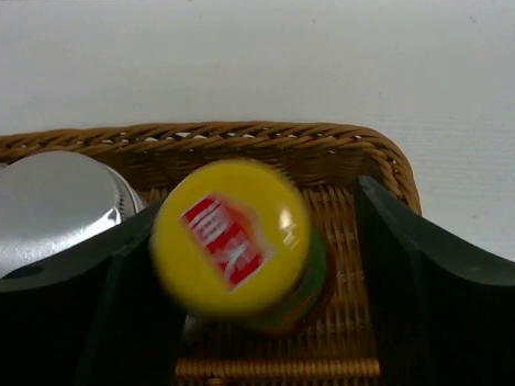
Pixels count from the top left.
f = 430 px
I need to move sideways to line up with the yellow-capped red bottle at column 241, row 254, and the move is 0.2 inches left.
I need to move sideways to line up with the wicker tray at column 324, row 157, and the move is 1.0 inches right.
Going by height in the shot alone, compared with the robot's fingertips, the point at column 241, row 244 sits lower.
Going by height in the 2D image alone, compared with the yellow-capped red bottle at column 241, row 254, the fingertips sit higher.
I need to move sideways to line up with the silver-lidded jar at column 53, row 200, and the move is 2.8 inches left.
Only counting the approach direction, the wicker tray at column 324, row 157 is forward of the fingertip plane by 3.0 inches.
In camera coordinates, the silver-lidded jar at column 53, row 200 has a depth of 5.4 inches.
